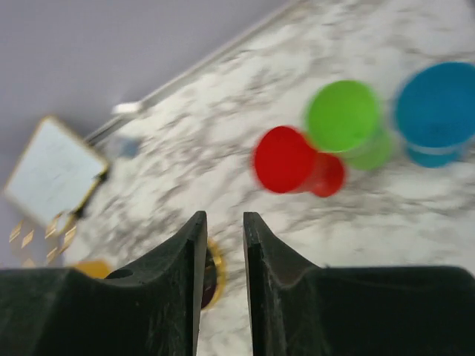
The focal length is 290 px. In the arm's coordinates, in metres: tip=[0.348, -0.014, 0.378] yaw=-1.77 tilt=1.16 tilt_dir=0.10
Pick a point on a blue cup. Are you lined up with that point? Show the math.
Blue cup: at (434, 115)
Where the gripper would land if it went straight down: (363, 226)
Offset right in the picture ≈ 0.104 m
Offset up in the picture ≈ 0.104 m
Picture right, in the arm's axes = (cos(yaw), sin(yaw)) = (cos(-1.77), sin(-1.77)) = (-0.198, -0.980)
Picture up, in the arm's axes = (-sin(yaw), cos(yaw)) = (0.980, -0.198)
Move = offset right · picture right + offset up · picture up = 0.104 · (-0.198, -0.980) + 0.104 · (0.980, -0.198) = (0.081, -0.123) m
Goal = tip + move = (0.348, -0.014) + (0.081, -0.123) = (0.429, -0.137) m
Length of the move = √(0.081² + (-0.123)²) = 0.147 m
Lined up (within 0.02 m)? 0.147 ≥ 0.02, so no
